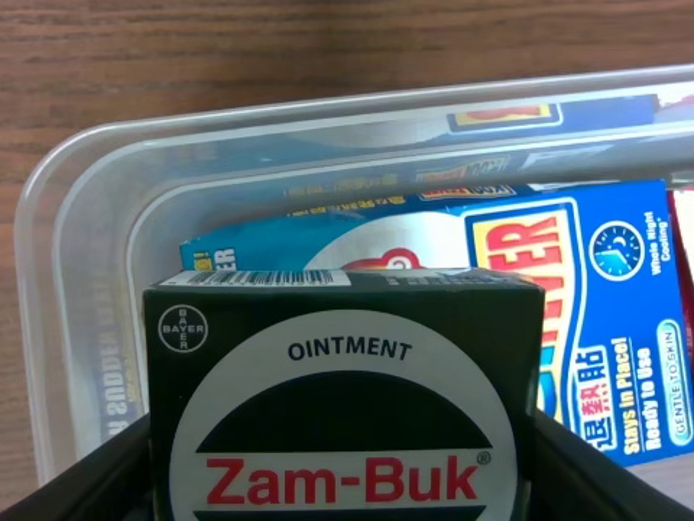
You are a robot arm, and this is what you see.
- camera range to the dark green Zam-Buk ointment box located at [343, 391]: 3in
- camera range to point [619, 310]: 7in
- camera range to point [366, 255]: 6in
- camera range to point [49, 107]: 7in
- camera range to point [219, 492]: 3in
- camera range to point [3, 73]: 7in
